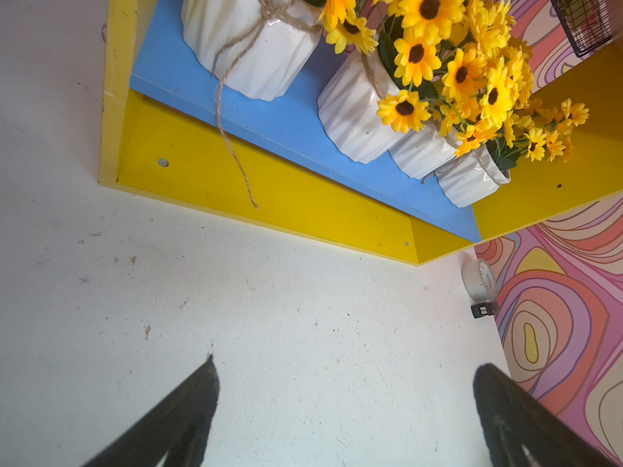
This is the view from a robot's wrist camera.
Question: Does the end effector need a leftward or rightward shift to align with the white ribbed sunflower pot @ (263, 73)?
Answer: Left.

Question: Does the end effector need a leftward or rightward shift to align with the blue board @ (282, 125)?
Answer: Left.

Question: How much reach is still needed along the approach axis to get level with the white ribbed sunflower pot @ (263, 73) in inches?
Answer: 6.3 in.

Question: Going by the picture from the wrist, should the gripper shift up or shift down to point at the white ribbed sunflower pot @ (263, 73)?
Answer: Up.

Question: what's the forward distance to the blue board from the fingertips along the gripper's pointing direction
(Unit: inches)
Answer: 7.1 in.

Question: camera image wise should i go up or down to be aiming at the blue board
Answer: Up.

